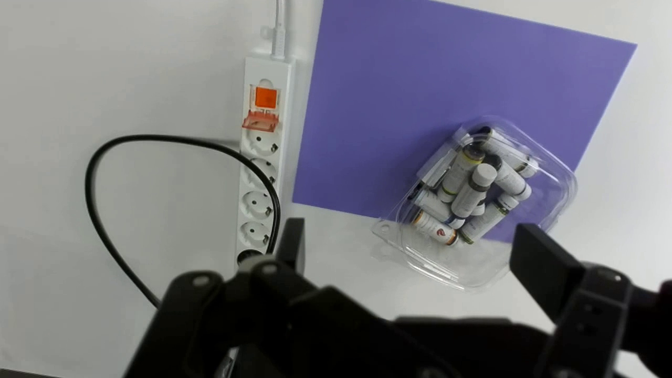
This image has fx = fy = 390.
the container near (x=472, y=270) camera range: 20 inches
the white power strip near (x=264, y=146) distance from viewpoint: 17 inches
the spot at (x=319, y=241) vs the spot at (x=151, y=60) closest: the spot at (x=151, y=60)
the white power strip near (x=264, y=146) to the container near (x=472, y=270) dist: 12 inches
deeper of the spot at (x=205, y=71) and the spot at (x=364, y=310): the spot at (x=205, y=71)
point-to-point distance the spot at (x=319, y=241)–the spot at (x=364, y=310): 17 inches
